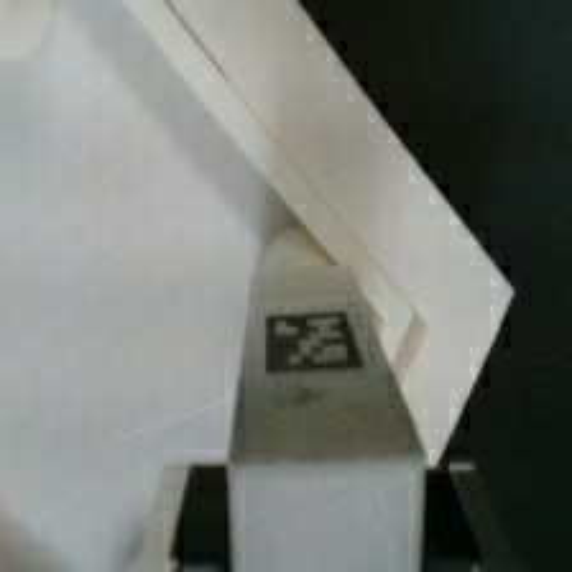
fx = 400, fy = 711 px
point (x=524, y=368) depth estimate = 6.3 inches
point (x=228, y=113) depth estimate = 4.5 inches
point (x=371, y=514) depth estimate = 2.5 inches
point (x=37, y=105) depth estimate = 5.3 inches
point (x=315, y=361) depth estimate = 3.1 inches
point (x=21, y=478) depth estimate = 6.2 inches
